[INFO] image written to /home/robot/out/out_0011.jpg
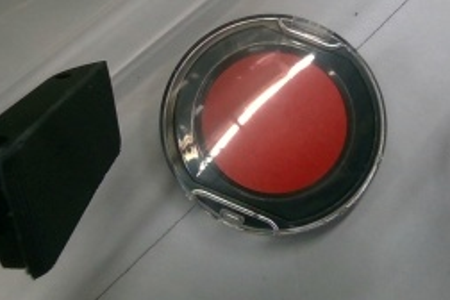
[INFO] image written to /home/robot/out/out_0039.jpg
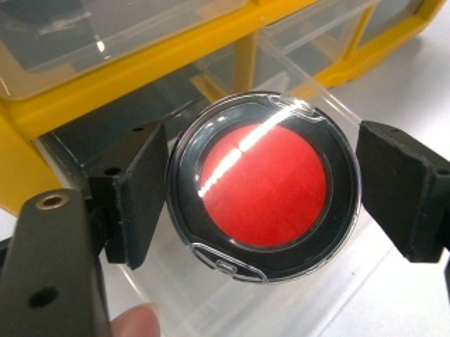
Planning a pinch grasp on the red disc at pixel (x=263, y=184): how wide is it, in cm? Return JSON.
{"estimate_cm": 3.7}
